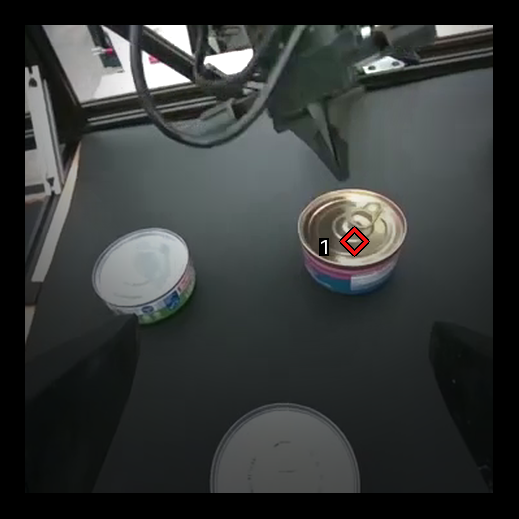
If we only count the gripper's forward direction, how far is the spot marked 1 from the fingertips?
221 mm
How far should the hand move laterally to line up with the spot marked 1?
Right: 72 mm
